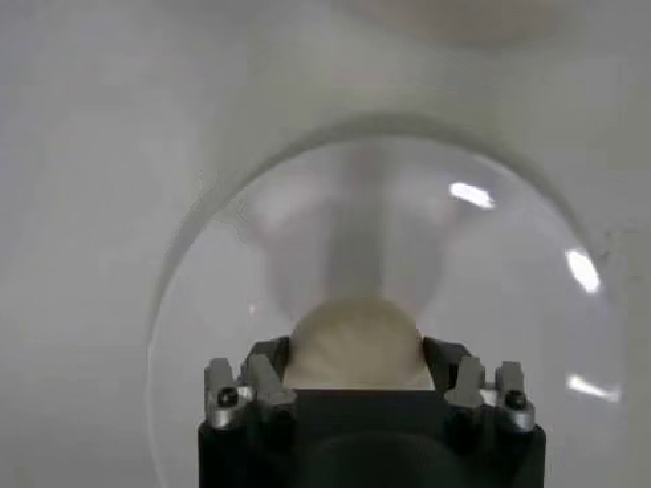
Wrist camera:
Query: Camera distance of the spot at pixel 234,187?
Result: The spot at pixel 234,187 sits about 0.306 m away.
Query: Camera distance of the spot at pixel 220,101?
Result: The spot at pixel 220,101 sits about 0.305 m away.
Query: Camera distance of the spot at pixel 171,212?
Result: The spot at pixel 171,212 sits about 0.303 m away.
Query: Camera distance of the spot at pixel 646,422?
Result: The spot at pixel 646,422 sits about 0.334 m away.
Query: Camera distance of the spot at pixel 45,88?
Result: The spot at pixel 45,88 sits about 0.297 m away.
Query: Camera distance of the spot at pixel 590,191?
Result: The spot at pixel 590,191 sits about 0.327 m away.
